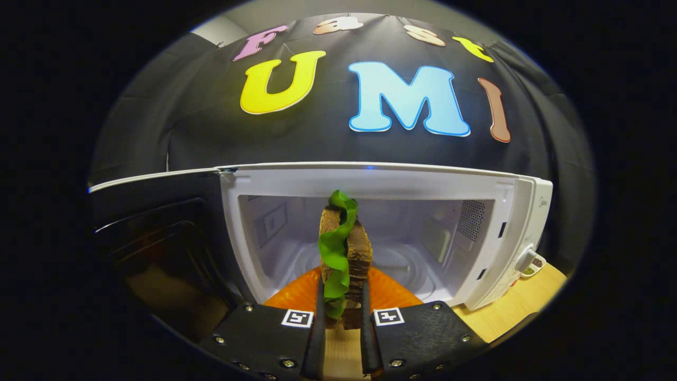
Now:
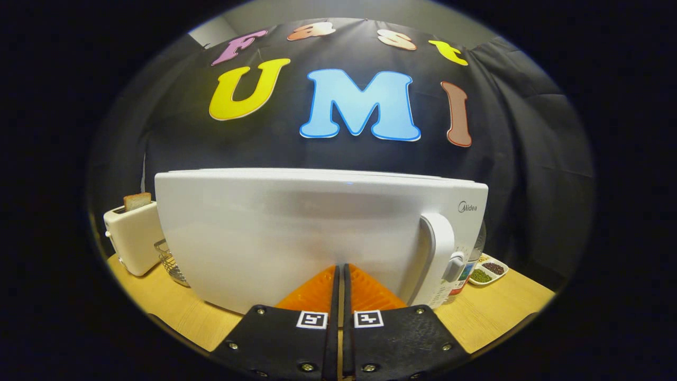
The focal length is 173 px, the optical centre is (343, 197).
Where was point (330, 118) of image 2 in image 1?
[381, 111]
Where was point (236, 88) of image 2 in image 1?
[269, 81]
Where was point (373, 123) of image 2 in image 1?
[424, 117]
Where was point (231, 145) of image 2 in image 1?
[271, 140]
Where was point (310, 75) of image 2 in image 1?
[350, 67]
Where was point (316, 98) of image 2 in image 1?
[362, 91]
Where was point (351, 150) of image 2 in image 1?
[403, 145]
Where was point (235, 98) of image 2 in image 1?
[269, 91]
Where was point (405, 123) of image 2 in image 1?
[455, 118]
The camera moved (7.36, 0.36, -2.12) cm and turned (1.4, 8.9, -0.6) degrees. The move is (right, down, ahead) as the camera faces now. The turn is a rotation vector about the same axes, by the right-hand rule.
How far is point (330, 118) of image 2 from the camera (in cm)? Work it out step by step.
In image 1: (381, 111)
Lens distortion: too large to triangulate
Depth by eye ~ 43.3 cm
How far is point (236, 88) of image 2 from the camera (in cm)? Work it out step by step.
In image 1: (269, 81)
Lens distortion: too large to triangulate
Depth by eye ~ 40.4 cm
